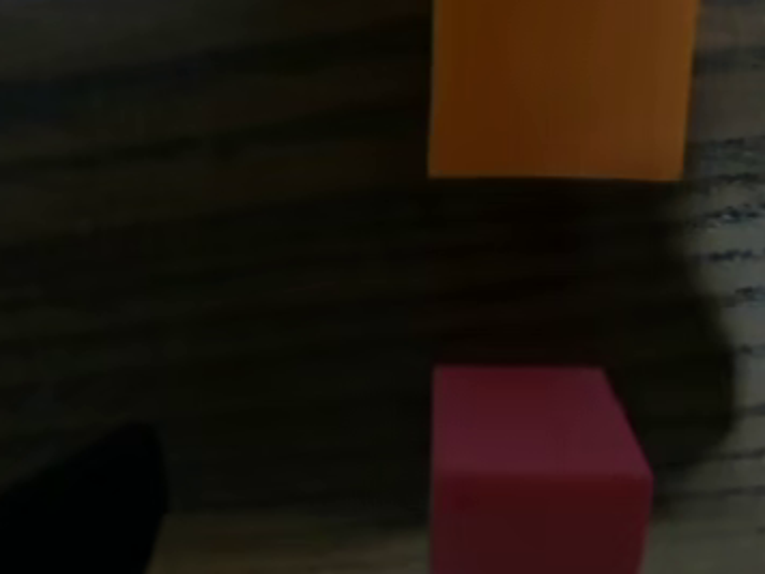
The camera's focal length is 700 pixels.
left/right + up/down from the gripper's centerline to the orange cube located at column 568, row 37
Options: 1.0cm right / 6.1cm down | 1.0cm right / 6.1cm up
1.0cm right / 6.1cm up
